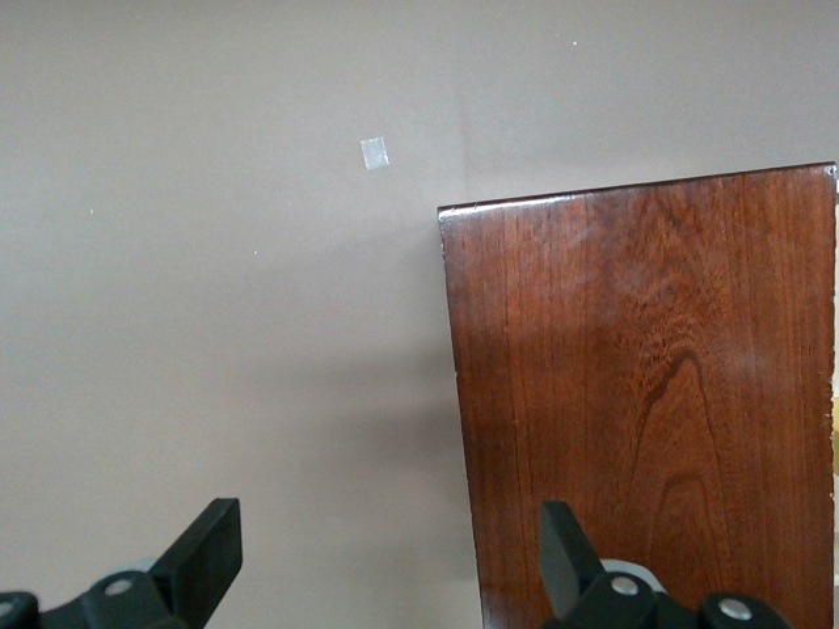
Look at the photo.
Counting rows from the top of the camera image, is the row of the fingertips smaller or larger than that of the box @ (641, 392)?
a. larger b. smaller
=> a
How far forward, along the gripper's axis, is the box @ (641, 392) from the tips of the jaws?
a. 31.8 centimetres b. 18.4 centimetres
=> b
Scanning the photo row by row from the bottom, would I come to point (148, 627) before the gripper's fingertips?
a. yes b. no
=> a
